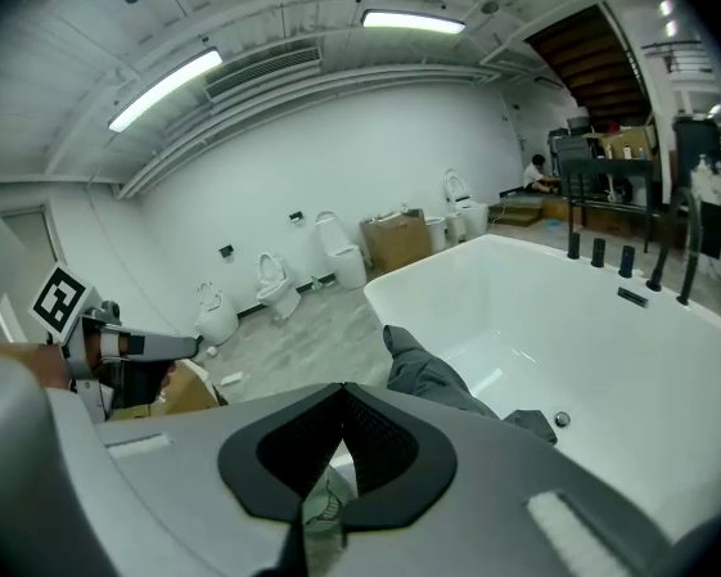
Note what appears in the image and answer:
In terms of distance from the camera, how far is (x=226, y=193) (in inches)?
80.60

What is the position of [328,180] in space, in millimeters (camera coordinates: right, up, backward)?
(-407, 1406, -2307)

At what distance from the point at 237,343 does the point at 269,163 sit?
7.406 feet

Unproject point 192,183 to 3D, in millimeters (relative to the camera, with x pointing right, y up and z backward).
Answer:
(-2222, 1407, -1861)

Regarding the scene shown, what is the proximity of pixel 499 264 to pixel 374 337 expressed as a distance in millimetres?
919

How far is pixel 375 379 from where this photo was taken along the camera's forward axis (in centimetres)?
104.3

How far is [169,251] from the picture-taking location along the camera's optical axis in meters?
2.037

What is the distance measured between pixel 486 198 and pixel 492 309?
9.805ft

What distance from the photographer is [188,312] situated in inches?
88.29

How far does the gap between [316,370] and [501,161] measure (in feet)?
14.095

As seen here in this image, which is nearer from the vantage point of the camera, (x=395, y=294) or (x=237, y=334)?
(x=395, y=294)

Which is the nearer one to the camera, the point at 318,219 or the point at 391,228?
the point at 391,228

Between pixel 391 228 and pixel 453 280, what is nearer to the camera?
pixel 453 280

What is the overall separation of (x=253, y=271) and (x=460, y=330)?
2572 mm

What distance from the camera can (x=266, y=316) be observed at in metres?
2.390

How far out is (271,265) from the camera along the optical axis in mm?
2223

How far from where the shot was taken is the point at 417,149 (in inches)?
94.32

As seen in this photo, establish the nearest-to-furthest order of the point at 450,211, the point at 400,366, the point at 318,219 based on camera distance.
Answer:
the point at 400,366 → the point at 318,219 → the point at 450,211

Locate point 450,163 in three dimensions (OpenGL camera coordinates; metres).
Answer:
(1.405, 1.907, -2.555)

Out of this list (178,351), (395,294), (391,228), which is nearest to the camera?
(178,351)

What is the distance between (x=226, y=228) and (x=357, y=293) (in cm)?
195.1

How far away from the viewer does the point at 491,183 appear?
279.8 cm

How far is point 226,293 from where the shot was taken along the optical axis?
247.2 centimetres
